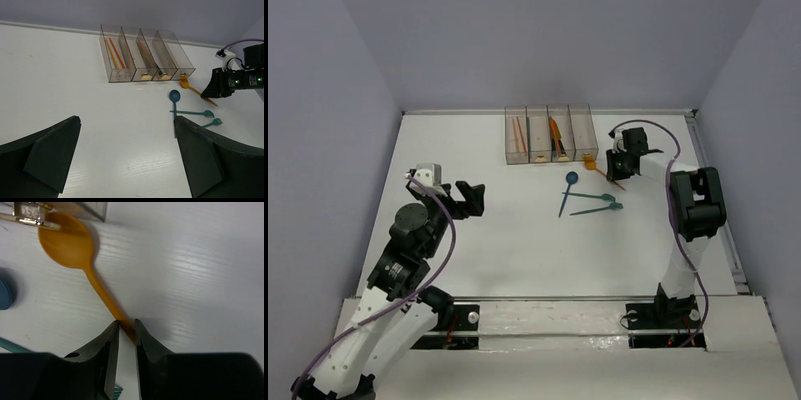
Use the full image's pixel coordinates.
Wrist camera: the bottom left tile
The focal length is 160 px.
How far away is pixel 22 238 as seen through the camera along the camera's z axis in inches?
5.58

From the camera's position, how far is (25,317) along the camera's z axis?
16.3cm

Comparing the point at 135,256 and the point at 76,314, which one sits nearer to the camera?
the point at 135,256

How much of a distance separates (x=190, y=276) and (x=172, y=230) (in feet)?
0.127

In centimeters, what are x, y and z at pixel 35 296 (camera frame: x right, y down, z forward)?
(-9.4, -0.5, 15.6)

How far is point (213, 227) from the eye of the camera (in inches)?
4.78

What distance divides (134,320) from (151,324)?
0.016m

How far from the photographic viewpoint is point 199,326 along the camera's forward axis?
0.143 metres

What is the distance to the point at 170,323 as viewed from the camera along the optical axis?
0.145 meters

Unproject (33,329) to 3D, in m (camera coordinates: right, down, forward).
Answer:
(-0.102, 0.028, 0.166)

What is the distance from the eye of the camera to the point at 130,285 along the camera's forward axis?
14.1cm

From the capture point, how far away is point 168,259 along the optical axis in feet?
0.432

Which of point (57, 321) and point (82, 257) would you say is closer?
point (82, 257)

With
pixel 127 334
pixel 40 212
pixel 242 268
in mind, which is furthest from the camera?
pixel 127 334

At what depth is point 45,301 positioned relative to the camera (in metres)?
0.156

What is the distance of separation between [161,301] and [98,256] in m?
0.066

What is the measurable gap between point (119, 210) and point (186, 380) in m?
0.131

